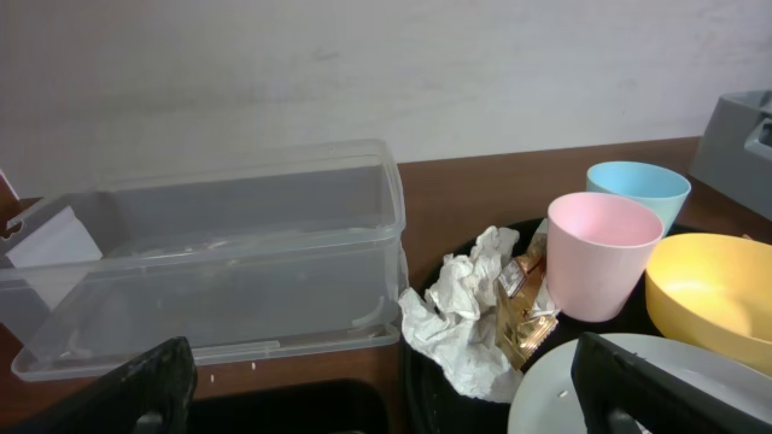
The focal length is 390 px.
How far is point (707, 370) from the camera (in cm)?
25.7
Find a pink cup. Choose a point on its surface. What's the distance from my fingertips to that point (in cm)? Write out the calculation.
Where the fingertips would meet: pixel (383, 356), depth ≈ 9.5 cm
Pink cup: pixel (591, 276), depth ≈ 28.5 cm
Forward = object depth − fingertip depth = 28.5 − 9.5 = 19.0 cm
Right of the fingertips ≈ 15.0 cm
Down from the fingertips ≈ 0.9 cm
Straight-line distance = √(forward² + right² + down²) = √(19.0² + 15.0² + 0.9²) = 24.2 cm
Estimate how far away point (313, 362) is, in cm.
30.2
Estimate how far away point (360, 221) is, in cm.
45.8
